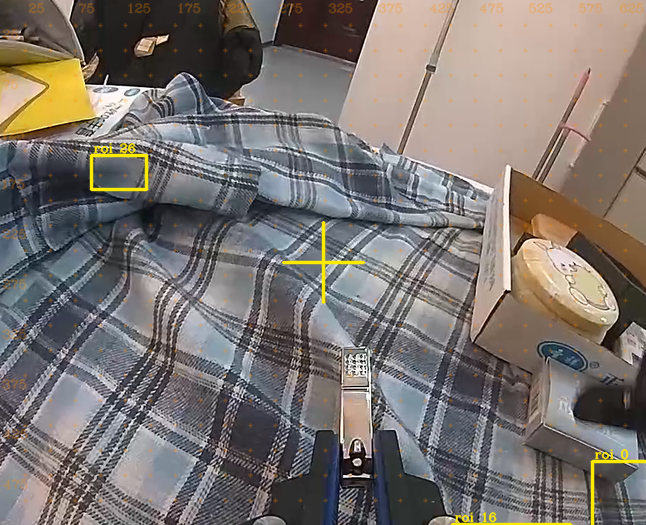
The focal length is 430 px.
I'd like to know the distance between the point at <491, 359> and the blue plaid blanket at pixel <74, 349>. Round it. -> About 20 cm.
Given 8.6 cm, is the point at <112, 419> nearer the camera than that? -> Nope.
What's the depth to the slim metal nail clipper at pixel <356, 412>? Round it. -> The camera is 13 cm from the slim metal nail clipper at pixel <356, 412>.
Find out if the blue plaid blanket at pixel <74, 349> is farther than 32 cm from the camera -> Nope.
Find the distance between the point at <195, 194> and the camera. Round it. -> It's 21 cm away.
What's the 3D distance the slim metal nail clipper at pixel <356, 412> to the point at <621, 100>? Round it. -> It comes to 164 cm.
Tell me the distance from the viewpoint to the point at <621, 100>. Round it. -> The point at <621, 100> sits about 121 cm away.
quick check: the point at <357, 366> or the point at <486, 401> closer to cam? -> The point at <357, 366>, I think.
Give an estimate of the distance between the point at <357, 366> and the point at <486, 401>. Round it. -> That's roughly 9 cm.
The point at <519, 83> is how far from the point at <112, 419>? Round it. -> That's roughly 167 cm.
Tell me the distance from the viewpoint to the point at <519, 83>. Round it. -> It's 140 cm away.
